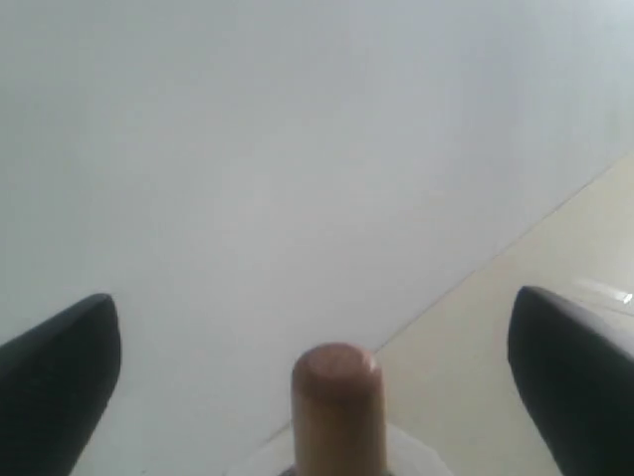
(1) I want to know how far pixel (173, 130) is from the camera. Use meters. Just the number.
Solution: 0.350
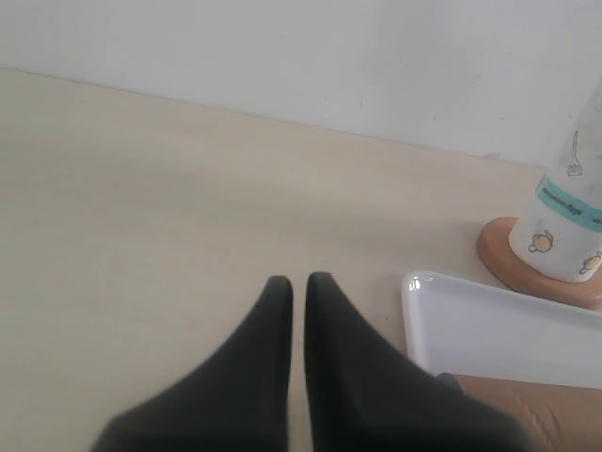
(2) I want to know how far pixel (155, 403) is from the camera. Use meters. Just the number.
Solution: 0.060
